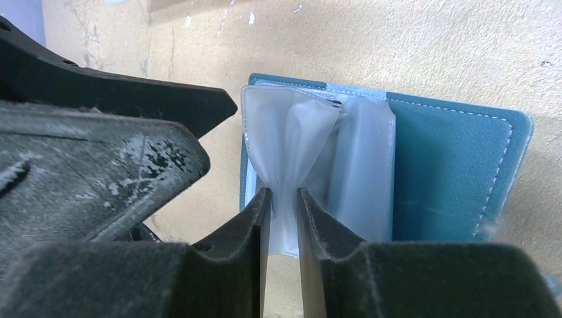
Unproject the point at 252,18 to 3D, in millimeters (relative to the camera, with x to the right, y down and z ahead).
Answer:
(-22, -94, 184)

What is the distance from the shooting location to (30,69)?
123 millimetres

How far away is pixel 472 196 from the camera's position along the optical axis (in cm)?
12.2

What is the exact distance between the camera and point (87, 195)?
0.061m

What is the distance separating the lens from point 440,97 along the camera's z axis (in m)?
0.124

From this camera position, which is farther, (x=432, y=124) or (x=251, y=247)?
(x=432, y=124)

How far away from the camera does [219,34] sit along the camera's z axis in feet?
0.676

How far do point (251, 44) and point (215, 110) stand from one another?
7.4 cm

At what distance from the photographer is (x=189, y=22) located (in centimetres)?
22.5

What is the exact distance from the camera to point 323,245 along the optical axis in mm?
77

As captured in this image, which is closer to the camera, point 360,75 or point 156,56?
point 360,75

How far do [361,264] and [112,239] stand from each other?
2.21 inches

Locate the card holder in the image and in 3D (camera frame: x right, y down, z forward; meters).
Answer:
(450,172), at (0.072, 0.004, 0.126)

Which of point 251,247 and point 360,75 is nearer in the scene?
point 251,247

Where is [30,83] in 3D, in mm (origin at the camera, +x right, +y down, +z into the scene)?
(-113, -36, 125)

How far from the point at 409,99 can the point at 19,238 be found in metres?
0.142

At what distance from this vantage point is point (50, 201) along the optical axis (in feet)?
0.199

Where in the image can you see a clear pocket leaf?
[291,139]

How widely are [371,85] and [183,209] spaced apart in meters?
0.213
